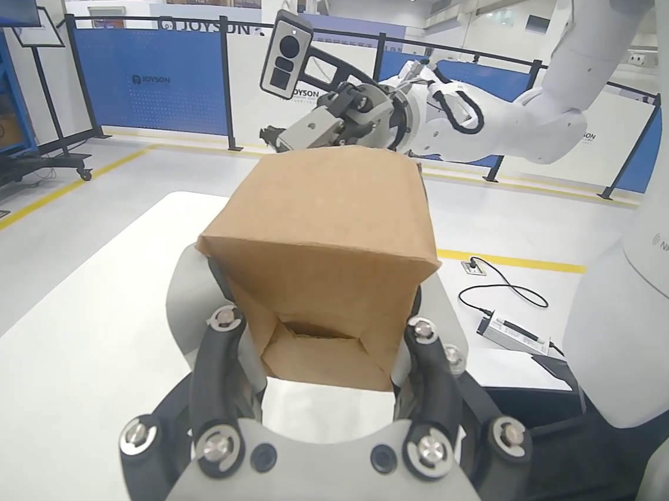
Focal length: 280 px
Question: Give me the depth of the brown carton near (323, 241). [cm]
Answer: 8.7 cm

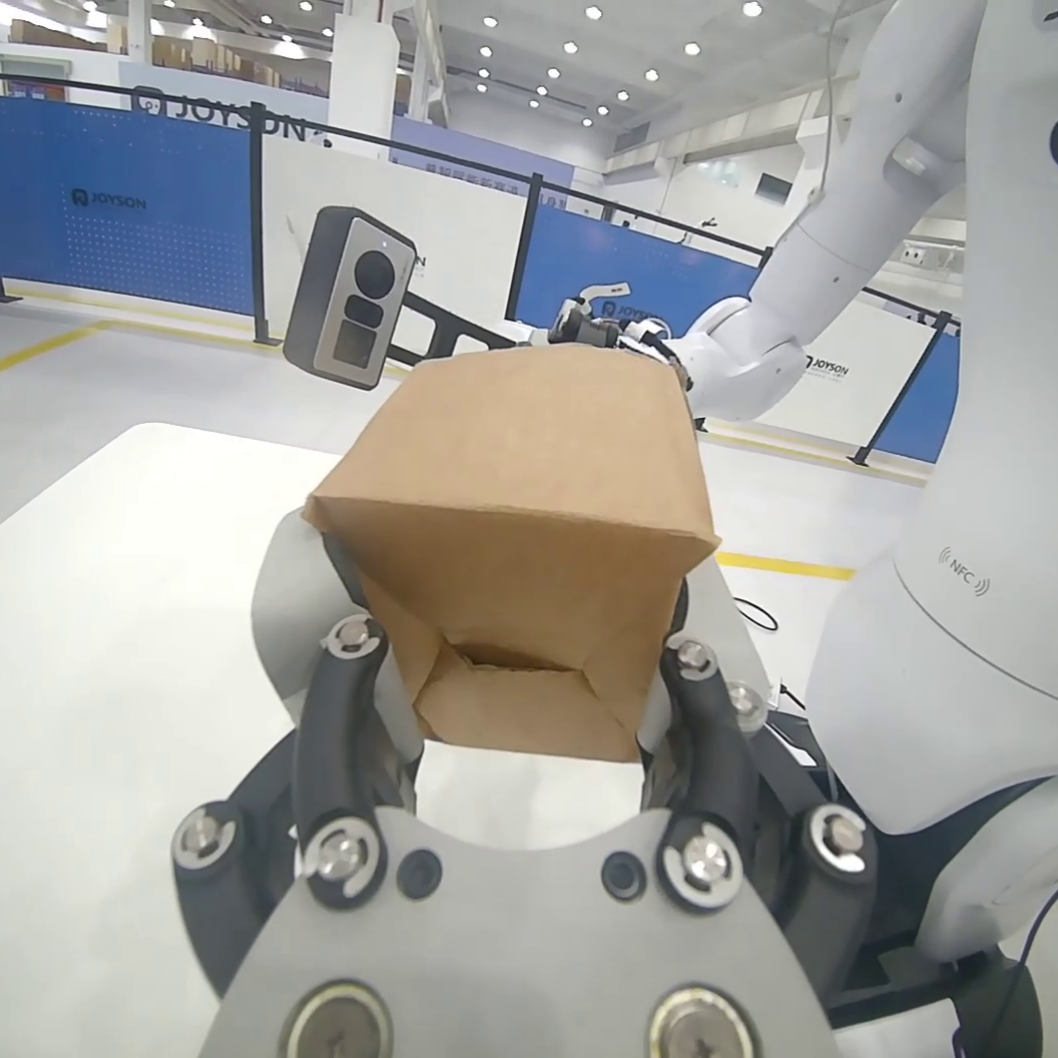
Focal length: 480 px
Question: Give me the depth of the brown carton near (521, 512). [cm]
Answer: 8.7 cm

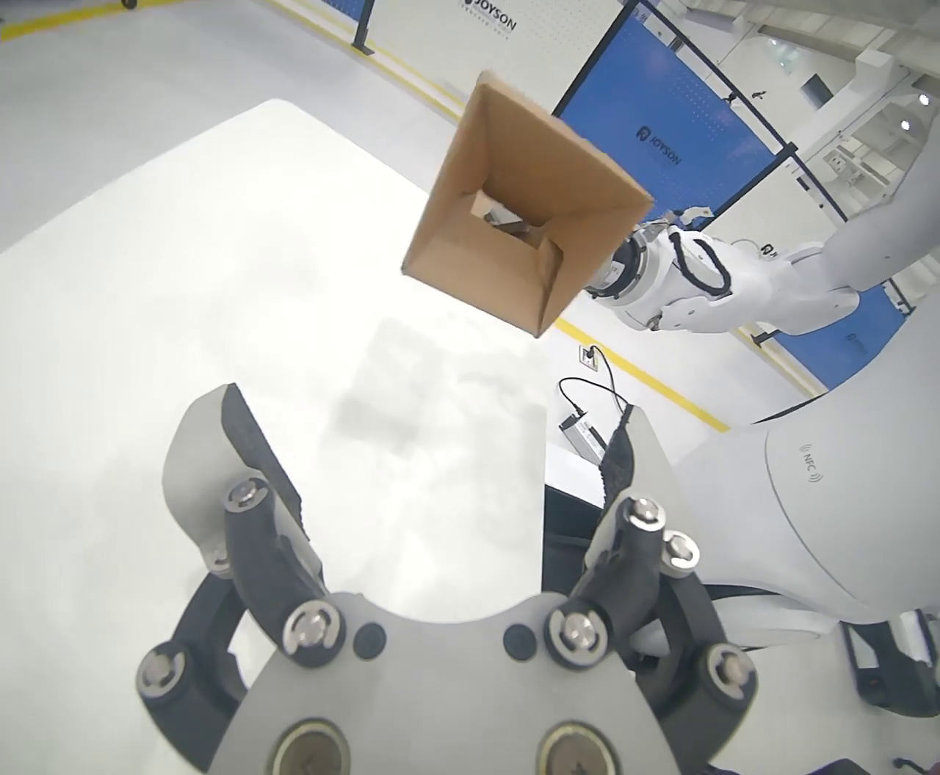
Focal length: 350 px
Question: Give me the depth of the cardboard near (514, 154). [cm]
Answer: 14.3 cm

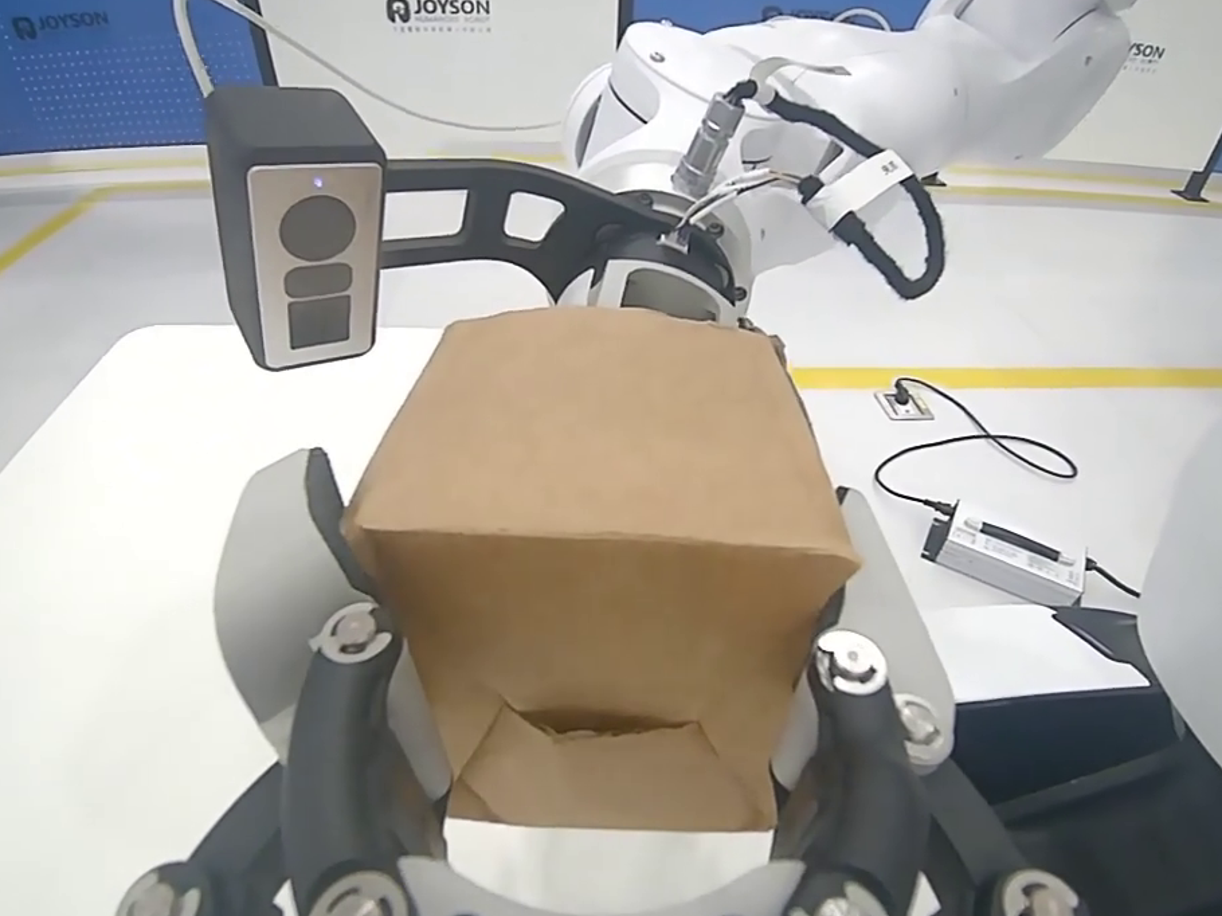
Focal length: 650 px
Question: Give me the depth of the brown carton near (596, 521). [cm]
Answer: 9.5 cm

